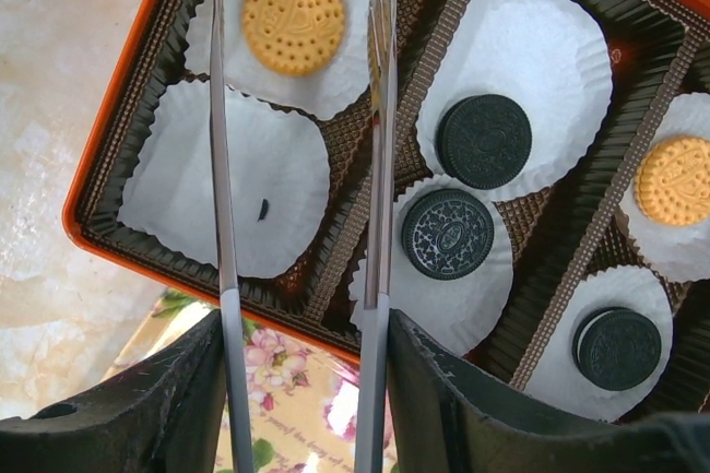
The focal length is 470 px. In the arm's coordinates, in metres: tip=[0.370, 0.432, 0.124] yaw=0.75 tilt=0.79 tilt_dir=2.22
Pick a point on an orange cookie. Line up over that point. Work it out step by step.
Orange cookie: at (293, 15)
Going straight down, the gripper lands at: (294, 280)
Error right in the picture ≈ -0.002 m
Error up in the picture ≈ 0.123 m
Picture right, in the arm's axes = (cos(yaw), sin(yaw)) = (cos(0.75), sin(0.75)) = (0.732, 0.682)
Picture up, in the arm's axes = (-sin(yaw), cos(yaw)) = (-0.682, 0.732)
Move = error right · picture right + error up · picture up = -0.002 · (0.732, 0.682) + 0.123 · (-0.682, 0.732) = (-0.085, 0.089) m
New position = tip + move = (0.370, 0.432) + (-0.085, 0.089) = (0.285, 0.521) m
Distance to move = √((-0.085)² + 0.089²) = 0.123 m
Lined up already (within 0.02 m)? 0.123 ≥ 0.02, so no
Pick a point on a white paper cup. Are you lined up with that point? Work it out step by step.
White paper cup: at (277, 152)
Going straight down, the gripper lands at: (294, 280)
Error right in the picture ≈ -0.008 m
Error up in the picture ≈ 0.062 m
Picture right, in the arm's axes = (cos(yaw), sin(yaw)) = (cos(0.75), sin(0.75)) = (0.732, 0.682)
Picture up, in the arm's axes = (-sin(yaw), cos(yaw)) = (-0.682, 0.732)
Move = error right · picture right + error up · picture up = -0.008 · (0.732, 0.682) + 0.062 · (-0.682, 0.732) = (-0.048, 0.040) m
New position = tip + move = (0.370, 0.432) + (-0.048, 0.040) = (0.322, 0.472) m
Distance to move = √((-0.048)² + 0.040²) = 0.062 m
Lined up (within 0.02 m)? 0.062 ≥ 0.02, so no
